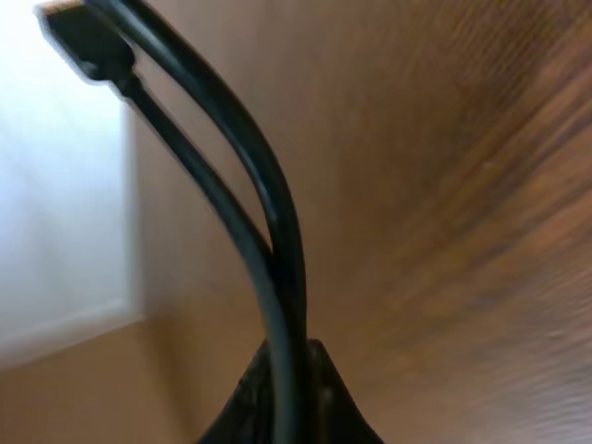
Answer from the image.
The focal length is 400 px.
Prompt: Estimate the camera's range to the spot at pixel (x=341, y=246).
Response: 19cm.

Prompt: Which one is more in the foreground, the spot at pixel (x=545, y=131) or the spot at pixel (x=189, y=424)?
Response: The spot at pixel (x=545, y=131).

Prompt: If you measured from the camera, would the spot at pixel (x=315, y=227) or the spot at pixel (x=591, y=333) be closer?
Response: The spot at pixel (x=591, y=333).

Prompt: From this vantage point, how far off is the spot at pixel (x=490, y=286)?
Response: 13cm.

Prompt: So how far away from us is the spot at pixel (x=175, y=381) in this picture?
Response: 64cm.

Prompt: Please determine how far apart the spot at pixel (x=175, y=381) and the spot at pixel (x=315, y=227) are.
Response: 54cm.

